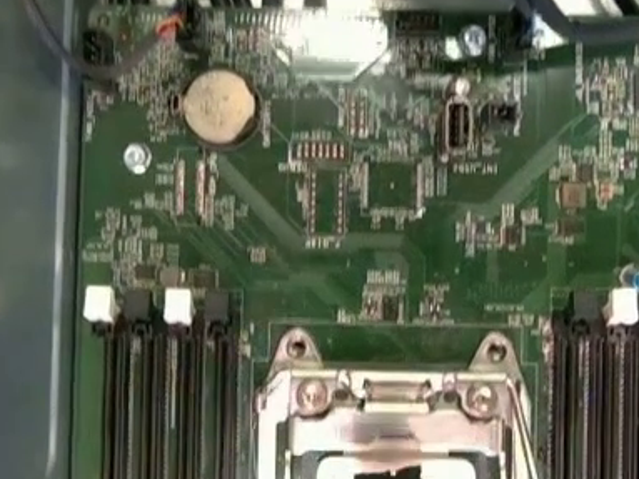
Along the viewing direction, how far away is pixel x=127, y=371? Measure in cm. 18.5 cm.
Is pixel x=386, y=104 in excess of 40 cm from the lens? Nope.
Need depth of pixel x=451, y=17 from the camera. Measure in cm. 18.7 cm.
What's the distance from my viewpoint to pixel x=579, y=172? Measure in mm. 183 mm.
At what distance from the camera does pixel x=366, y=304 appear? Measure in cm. 18.6 cm.
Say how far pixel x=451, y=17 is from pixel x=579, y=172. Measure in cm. 5.7 cm.
